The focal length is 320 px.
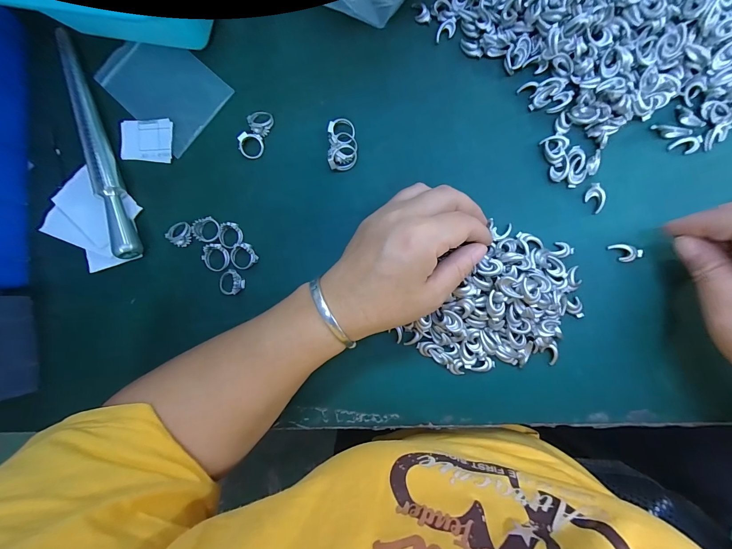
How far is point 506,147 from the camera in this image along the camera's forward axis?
0.26m

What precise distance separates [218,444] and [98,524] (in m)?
0.07

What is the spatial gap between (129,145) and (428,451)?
0.36 meters

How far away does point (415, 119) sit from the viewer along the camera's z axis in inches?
10.55

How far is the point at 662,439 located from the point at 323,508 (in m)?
0.39

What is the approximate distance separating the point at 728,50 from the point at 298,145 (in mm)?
315

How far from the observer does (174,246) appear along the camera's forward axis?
284mm

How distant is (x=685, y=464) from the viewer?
32.8 cm

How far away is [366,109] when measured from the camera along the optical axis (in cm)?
27.4

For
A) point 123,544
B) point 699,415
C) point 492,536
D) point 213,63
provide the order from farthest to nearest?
point 213,63, point 699,415, point 492,536, point 123,544

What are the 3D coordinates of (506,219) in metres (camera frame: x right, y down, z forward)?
(0.110, -0.043, 0.251)

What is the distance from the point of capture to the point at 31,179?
31.0cm

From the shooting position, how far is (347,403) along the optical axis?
10.29 inches

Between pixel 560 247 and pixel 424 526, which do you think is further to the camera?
pixel 560 247

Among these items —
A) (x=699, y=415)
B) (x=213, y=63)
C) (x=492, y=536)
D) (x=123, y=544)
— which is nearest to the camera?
(x=123, y=544)

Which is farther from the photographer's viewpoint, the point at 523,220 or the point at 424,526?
the point at 523,220

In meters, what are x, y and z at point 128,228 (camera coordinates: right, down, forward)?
(-0.210, -0.041, 0.283)

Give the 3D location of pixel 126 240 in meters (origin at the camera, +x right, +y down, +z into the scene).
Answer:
(-0.208, -0.030, 0.278)

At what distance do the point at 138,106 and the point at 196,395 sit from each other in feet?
0.88

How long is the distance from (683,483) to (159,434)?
479 millimetres

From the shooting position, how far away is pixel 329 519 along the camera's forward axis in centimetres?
15.6

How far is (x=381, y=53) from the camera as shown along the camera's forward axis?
0.28m

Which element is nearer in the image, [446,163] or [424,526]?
[424,526]
